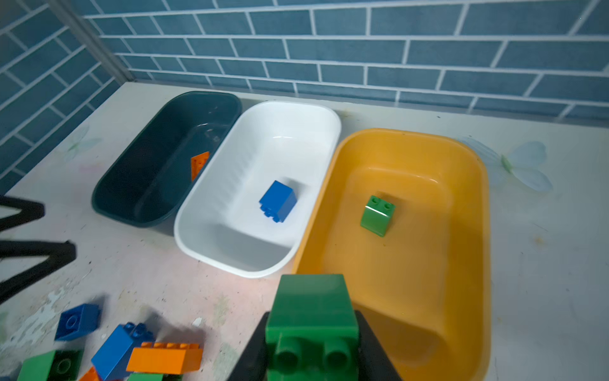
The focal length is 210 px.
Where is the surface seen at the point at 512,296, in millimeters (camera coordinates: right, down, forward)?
(215, 96, 227)

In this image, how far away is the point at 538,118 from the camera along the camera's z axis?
0.35 meters

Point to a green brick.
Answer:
(311,303)

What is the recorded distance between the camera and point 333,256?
0.27 m

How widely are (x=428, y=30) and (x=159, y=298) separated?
519 millimetres

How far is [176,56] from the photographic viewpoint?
20.99 inches

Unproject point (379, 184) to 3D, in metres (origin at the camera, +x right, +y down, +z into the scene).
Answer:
(0.102, -0.019, 0.311)

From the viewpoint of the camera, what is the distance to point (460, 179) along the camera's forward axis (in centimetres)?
26.2

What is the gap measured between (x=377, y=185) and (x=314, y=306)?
0.26 meters

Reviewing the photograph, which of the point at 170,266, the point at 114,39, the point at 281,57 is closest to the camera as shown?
the point at 170,266

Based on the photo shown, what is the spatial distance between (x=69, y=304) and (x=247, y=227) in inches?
10.82

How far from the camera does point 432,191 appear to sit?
29.3cm

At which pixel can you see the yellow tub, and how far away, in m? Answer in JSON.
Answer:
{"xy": [428, 257], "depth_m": 0.255}

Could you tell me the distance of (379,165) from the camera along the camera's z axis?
316 mm

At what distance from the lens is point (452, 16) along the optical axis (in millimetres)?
293

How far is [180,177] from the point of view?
0.39 meters

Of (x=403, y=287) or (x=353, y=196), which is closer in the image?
(x=403, y=287)

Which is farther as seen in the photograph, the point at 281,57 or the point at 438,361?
the point at 281,57

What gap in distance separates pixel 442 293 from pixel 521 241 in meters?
0.12
